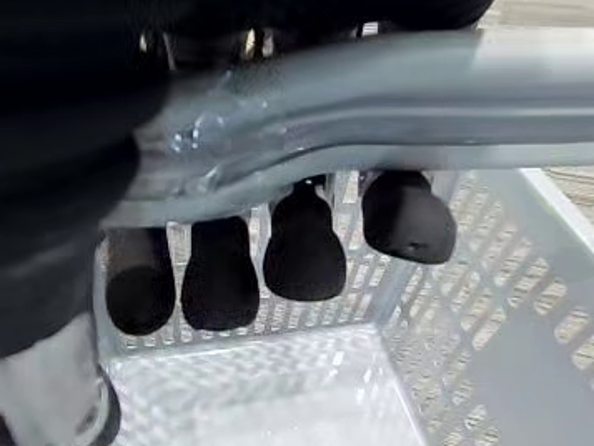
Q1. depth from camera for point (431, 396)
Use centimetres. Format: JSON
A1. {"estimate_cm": 37.0}

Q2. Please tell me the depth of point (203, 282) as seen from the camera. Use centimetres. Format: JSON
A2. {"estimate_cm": 11.4}

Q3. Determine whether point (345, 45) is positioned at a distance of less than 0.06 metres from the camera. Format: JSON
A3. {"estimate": false}

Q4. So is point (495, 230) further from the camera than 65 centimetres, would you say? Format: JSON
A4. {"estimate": false}

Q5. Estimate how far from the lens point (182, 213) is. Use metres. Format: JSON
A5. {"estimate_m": 0.084}

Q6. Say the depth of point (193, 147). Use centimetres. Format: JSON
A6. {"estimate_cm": 7.9}

